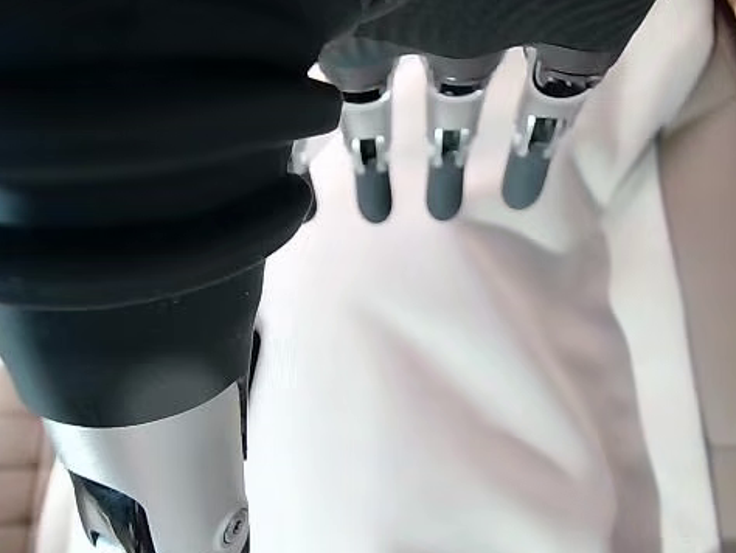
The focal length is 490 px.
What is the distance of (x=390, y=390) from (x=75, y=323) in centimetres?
24.3

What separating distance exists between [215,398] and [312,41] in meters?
0.047

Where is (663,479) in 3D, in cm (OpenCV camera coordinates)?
(17.5, 11.9, 27.3)

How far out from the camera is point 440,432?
269mm

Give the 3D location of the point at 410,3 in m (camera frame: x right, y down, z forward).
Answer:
(0.007, -0.045, 0.088)

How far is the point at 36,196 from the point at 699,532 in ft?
1.095

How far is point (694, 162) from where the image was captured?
332 millimetres

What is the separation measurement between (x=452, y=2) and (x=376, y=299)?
0.739 feet

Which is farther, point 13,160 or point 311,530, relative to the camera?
point 311,530

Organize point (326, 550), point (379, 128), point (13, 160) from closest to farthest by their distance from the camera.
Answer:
1. point (13, 160)
2. point (379, 128)
3. point (326, 550)

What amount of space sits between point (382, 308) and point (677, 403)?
0.185 meters

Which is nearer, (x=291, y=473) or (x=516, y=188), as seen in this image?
(x=516, y=188)

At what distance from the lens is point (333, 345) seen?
1.017ft

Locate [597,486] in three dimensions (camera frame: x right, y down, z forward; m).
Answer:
(0.133, 0.121, 0.268)

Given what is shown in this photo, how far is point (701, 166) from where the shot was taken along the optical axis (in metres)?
0.328

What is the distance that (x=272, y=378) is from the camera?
336mm

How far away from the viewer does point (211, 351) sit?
2.44 inches

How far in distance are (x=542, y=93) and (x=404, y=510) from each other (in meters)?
0.213

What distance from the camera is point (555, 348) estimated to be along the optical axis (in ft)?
0.969

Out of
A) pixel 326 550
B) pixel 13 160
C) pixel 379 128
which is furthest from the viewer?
pixel 326 550

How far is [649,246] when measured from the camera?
1.069 ft

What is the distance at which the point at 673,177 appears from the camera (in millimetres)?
337

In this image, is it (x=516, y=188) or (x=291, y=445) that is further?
(x=291, y=445)
